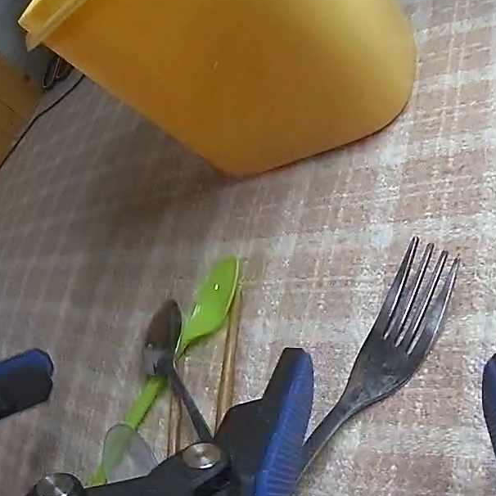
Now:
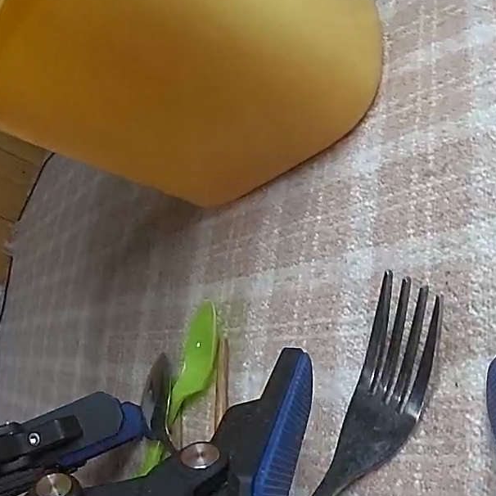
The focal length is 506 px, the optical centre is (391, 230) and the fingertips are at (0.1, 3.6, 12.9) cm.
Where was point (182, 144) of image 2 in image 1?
[239, 114]
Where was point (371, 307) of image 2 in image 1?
[389, 269]
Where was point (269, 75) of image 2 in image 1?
[332, 70]
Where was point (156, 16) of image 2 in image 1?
[264, 2]
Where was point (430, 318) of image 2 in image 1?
[441, 280]
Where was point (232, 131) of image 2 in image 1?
[286, 111]
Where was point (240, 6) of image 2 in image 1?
[327, 9]
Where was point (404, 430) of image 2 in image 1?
[410, 368]
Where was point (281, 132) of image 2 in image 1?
[321, 121]
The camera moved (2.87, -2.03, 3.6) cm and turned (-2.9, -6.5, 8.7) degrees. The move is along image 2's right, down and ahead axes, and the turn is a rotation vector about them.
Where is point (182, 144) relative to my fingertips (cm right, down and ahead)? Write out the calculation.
Same point in image 1: (239, 114)
Lens distortion: large, but it has little effect on this depth
With the camera's turn undone = (239, 114) rotated by (2.9, 6.5, -8.7) degrees = (281, 110)
Disparity in x = 281 - 182 = 99 px
Pixels from centre = 281 - 391 = -110 px
Depth = (focal length * move right - pixels from centre * move ahead) / disparity = (506 * 2.87 - (-110) * 3.6) / 99 = (1452.22 - (-396)) / 99 = 1848.22 / 99 = 18.7 cm
Right of the camera ≈ -8.3 cm
Down from the camera ≈ -3.4 cm
Offset = (right, down, depth) - fingertips = (-8.3, -3.4, 18.7) - (0.1, 3.6, 12.9) = (-8.4, -7.0, 5.8) cm
Between the fingers? no
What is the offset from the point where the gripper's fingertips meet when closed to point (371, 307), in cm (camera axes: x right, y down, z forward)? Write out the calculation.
Same point in image 1: (389, 269)
Lens distortion: small
With the camera's turn undone = (389, 269) rotated by (2.9, 6.5, -8.7) degrees = (450, 239)
Disparity in x = 450 - 371 = 79 px
Pixels from centre = 450 - 391 = 59 px
Depth = (focal length * move right - pixels from centre * move ahead) / disparity = (506 * 2.87 - 59 * 3.6) / 79 = (1452.22 - 212.4) / 79 = 1239.82 / 79 = 15.7 cm
Right of the camera = (x - centre x) * depth / focal length = (371 - 391) * 15.7 / 506 = -0.6 cm
Down from the camera = (y - centre y) * depth / focal length = (307 - 230) * 15.7 / 506 = 2.4 cm
Offset = (right, down, depth) - fingertips = (-0.6, 2.4, 15.7) - (0.1, 3.6, 12.9) = (-0.7, -1.2, 2.8) cm
Between the fingers? no
